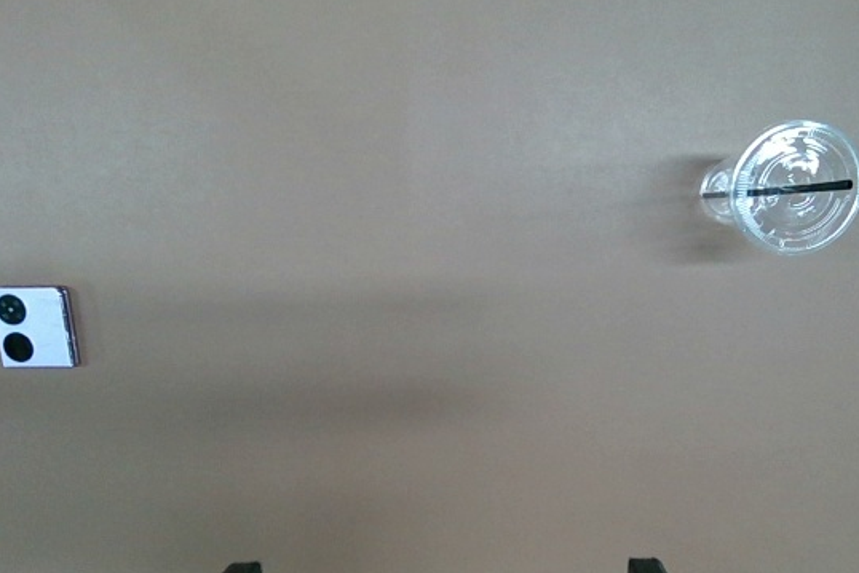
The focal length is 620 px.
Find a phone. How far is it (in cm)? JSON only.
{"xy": [32, 326], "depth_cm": 62.7}
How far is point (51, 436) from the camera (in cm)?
67.2
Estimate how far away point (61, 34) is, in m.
0.58
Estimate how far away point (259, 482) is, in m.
0.68
